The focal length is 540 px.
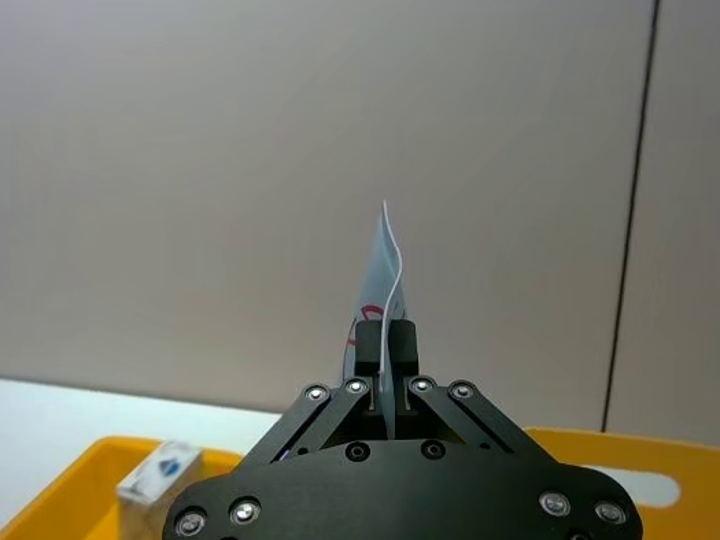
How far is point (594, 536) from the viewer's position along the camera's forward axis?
0.097m

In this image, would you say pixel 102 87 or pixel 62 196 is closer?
pixel 102 87

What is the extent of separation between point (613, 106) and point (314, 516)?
0.423 metres

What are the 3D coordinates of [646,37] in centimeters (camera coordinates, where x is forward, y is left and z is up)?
(40.2, -21.7, 17.6)

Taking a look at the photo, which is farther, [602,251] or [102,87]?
[102,87]

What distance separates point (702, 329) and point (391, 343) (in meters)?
0.437

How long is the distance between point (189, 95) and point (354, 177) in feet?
0.571

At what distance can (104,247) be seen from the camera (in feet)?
1.966

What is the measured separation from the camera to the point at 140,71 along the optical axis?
0.508 meters

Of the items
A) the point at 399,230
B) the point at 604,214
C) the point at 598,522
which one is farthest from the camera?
the point at 399,230

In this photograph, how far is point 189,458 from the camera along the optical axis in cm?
41.2

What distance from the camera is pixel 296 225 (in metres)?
0.533

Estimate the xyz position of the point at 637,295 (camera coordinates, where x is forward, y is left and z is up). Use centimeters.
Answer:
(48.2, -25.0, -2.3)

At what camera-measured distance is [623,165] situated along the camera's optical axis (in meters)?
0.440

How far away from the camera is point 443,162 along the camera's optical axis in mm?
474

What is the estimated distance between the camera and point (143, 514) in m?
0.376

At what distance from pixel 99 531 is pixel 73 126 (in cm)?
38.8

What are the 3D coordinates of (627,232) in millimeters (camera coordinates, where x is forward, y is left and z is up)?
(464, -232, 33)

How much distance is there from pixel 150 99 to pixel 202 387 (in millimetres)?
334

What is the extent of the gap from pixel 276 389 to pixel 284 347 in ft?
0.201

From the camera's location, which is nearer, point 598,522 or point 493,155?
point 598,522

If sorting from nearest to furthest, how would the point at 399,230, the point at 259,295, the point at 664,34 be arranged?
the point at 664,34 < the point at 399,230 < the point at 259,295

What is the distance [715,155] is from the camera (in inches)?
16.60
